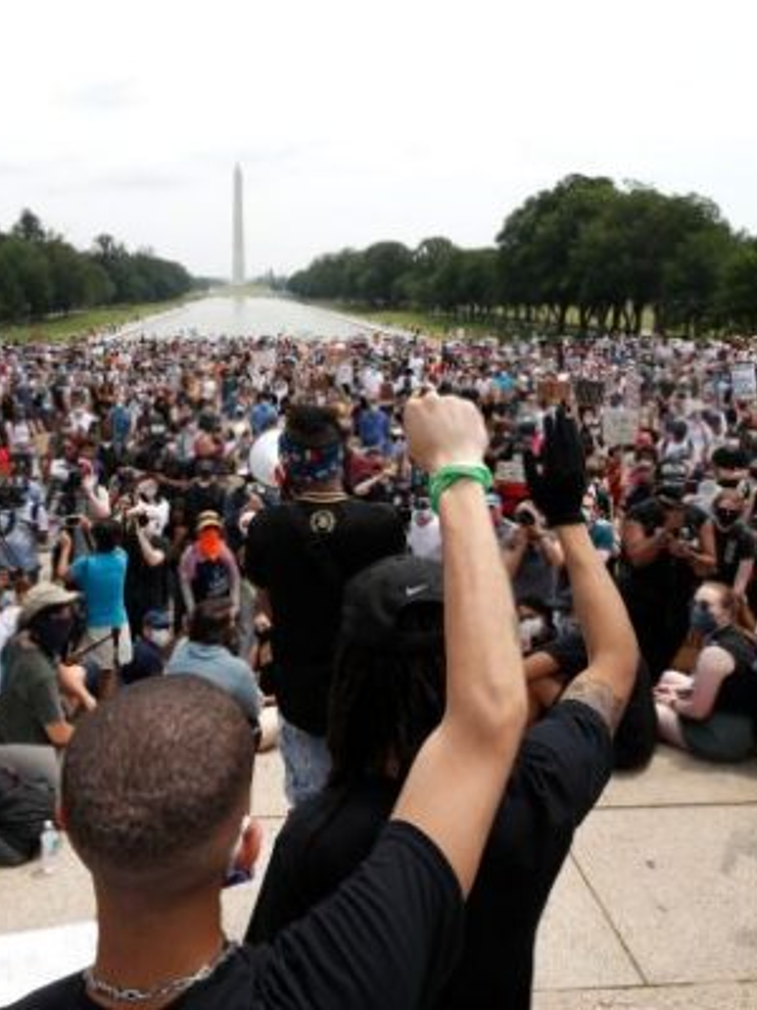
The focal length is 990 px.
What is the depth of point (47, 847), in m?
4.980
